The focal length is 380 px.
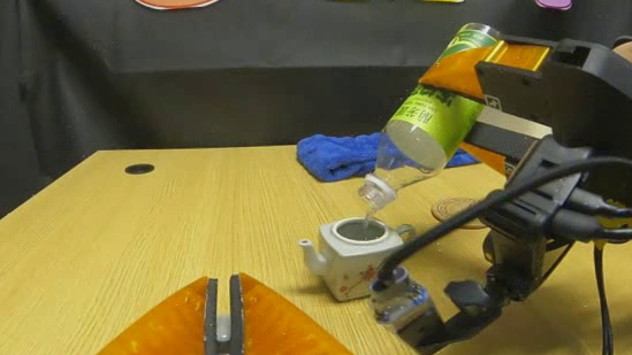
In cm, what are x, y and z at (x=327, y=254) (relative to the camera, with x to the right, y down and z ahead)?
(1.1, 6.8, 28.5)

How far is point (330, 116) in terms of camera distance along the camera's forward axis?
757 millimetres

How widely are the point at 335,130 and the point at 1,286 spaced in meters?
0.668

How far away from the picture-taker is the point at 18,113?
59.6 centimetres

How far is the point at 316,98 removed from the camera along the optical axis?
29.10 inches

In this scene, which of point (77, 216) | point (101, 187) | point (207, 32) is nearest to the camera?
point (77, 216)

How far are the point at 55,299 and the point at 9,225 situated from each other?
0.189 metres

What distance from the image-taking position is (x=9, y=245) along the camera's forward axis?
0.976 ft

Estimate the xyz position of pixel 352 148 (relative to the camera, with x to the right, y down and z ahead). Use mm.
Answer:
(65, -55, 640)

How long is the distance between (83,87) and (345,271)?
2.359 ft

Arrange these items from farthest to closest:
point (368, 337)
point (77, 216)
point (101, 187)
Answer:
point (101, 187)
point (77, 216)
point (368, 337)

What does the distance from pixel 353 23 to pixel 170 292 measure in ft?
2.198

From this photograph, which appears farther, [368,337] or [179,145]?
[179,145]

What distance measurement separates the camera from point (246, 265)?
33.9cm

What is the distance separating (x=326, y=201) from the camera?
0.496 meters

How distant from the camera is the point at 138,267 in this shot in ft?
1.033

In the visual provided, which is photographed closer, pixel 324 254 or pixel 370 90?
pixel 324 254

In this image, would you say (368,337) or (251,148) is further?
(251,148)

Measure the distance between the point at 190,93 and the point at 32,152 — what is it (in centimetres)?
40.5

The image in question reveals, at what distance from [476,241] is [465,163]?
0.918ft

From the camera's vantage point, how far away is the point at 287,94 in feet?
2.385

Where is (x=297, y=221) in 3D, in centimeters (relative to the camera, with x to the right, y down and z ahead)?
(-2.0, 5.9, 43.9)

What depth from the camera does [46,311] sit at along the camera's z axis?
0.222m
